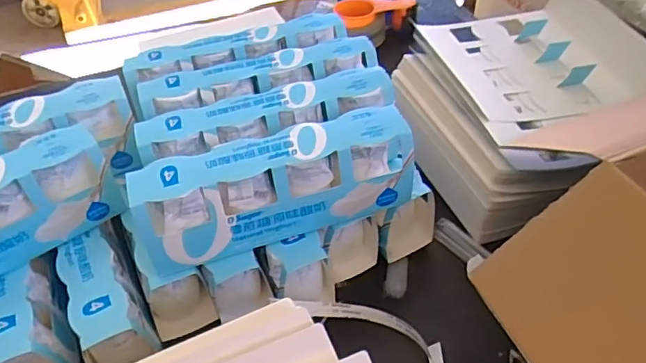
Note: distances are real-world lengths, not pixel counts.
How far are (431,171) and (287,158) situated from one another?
0.910 feet

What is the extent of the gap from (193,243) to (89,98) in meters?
0.201

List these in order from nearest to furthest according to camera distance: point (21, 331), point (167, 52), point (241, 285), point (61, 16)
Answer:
point (21, 331) → point (241, 285) → point (167, 52) → point (61, 16)

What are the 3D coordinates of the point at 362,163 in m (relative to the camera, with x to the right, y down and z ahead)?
(0.038, -0.017, 0.527)

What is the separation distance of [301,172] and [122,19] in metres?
2.261

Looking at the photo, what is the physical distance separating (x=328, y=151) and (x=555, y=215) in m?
0.207

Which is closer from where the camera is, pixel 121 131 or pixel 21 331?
pixel 21 331

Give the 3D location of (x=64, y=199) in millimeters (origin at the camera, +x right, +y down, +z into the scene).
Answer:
(-254, 17, 538)

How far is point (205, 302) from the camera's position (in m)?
0.611

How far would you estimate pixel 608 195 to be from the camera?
0.438 meters

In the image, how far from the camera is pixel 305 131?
0.528 m

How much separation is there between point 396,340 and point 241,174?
246 millimetres

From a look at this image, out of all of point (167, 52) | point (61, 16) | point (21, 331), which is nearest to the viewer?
point (21, 331)

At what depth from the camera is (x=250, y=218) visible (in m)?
0.523

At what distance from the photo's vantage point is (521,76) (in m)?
0.772

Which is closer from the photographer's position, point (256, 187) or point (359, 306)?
point (256, 187)

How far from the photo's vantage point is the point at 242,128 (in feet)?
1.807

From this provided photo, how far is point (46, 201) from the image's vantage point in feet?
1.733

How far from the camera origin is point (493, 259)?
1.605 feet

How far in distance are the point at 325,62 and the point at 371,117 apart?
0.365 feet

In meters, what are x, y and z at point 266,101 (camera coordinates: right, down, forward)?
(-0.059, -0.083, 0.567)

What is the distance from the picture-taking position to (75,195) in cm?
54.3

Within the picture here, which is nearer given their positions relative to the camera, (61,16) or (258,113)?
(258,113)
